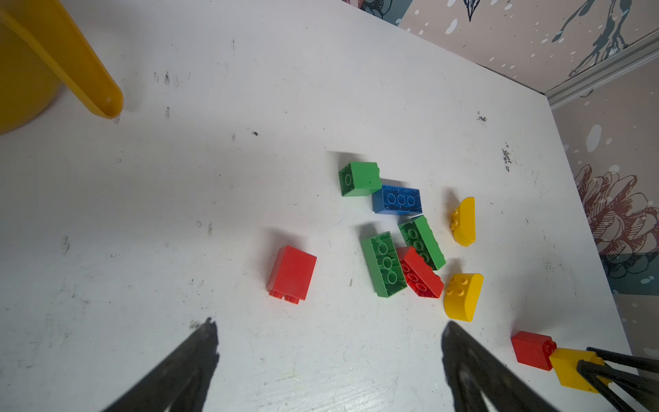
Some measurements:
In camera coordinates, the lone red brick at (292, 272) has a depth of 8 inches.
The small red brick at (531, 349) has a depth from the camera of 13 inches.
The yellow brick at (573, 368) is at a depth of 11 inches.
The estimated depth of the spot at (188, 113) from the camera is 9 inches.
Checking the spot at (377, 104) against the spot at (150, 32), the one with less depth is the spot at (150, 32).
